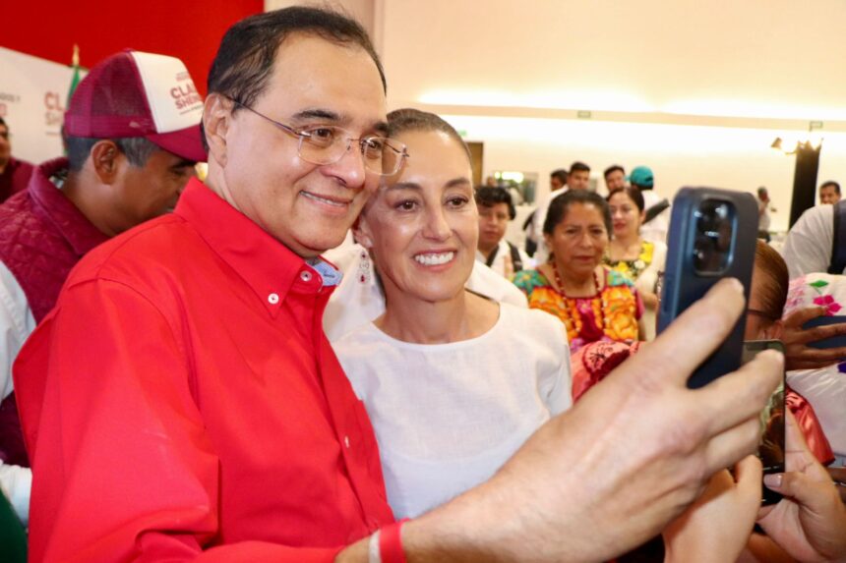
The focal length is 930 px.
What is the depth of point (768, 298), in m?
1.31
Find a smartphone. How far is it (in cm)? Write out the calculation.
Position in the image: (709, 260)
Edge pixels: (701, 386), (713, 188)
Size in the image = √((713 - 701)² + (386 - 188)²) = 198 px
Physical size ≈ 14.5 cm
Distance = focal length × physical size / size in the image = 930 × 14.5 / 198 = 68.1 cm
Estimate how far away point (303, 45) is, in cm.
93.8
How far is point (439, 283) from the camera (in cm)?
123.6
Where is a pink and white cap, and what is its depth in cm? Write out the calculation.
Position in the image: (140, 103)
Edge pixels: (74, 91), (202, 114)
Size in the image = √((202 - 74)² + (114 - 91)²) = 130 px
Physical size ≈ 19.6 cm
Distance = focal length × physical size / size in the image = 930 × 19.6 / 130 = 140.2 cm
